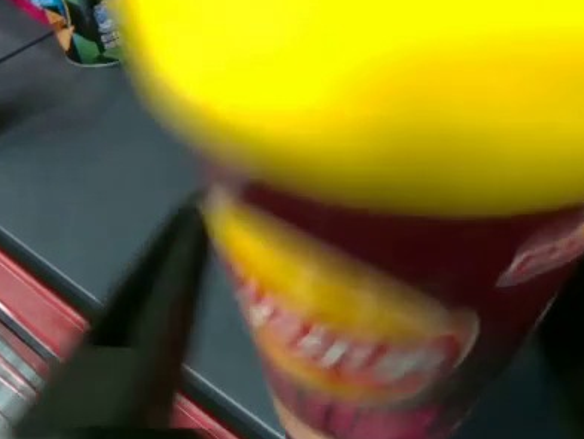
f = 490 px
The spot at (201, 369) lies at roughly 24 centimetres from the camera.
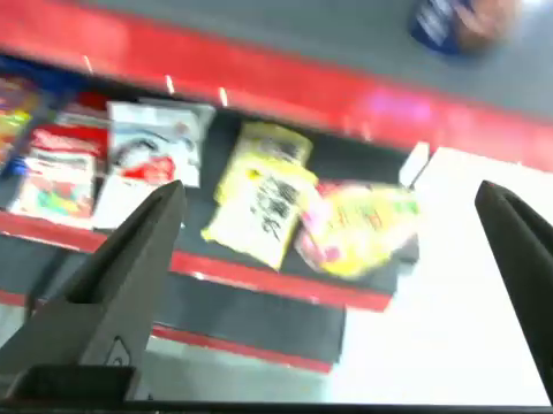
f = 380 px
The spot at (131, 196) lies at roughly 64 centimetres from the camera.
